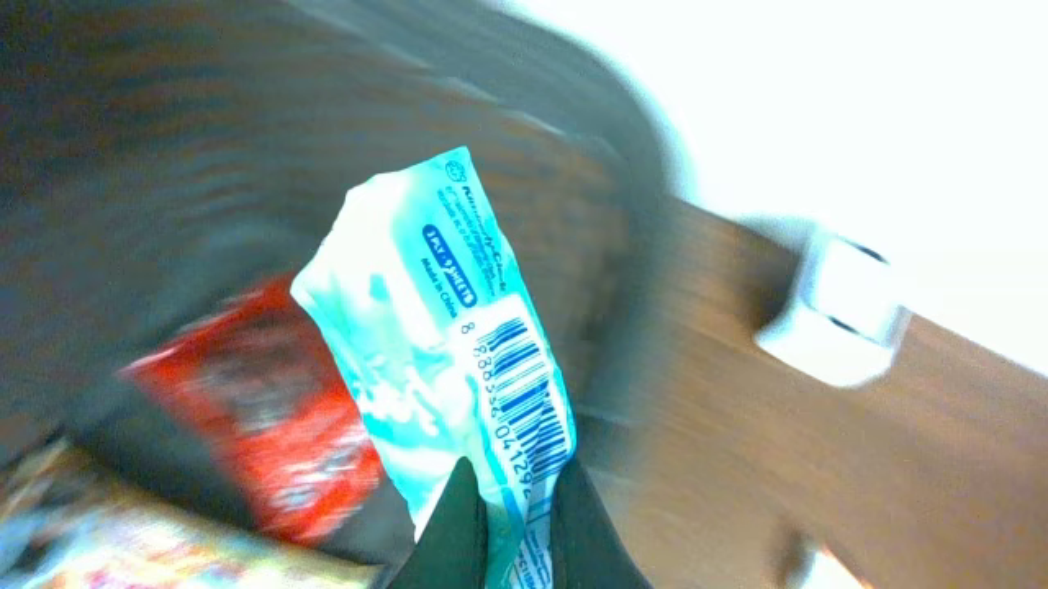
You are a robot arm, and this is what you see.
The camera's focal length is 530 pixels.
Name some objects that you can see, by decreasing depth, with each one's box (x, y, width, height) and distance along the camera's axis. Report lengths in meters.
1. white plastic object: [755, 231, 155, 157], 0.502 m
2. red plastic packet: [124, 277, 258, 268], 0.381 m
3. colorful snack package: [0, 440, 380, 149], 0.320 m

